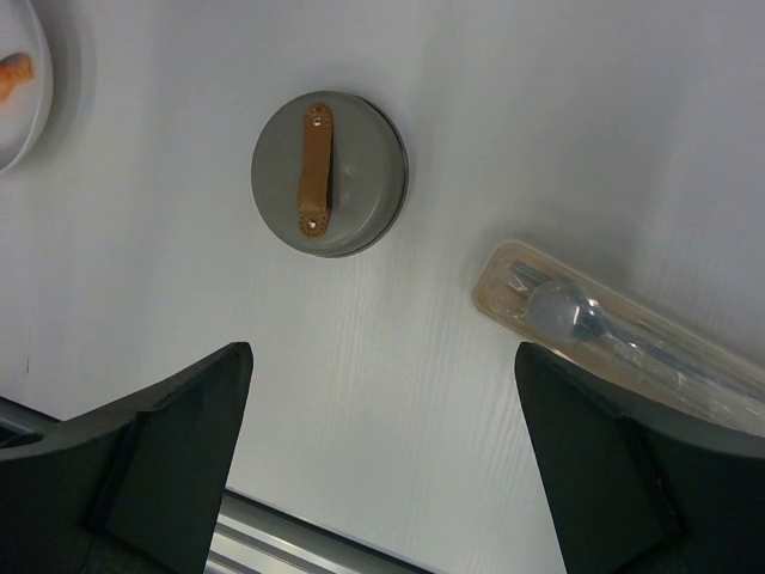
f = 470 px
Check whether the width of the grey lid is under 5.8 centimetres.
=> nope
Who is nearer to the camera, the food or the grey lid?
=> the grey lid
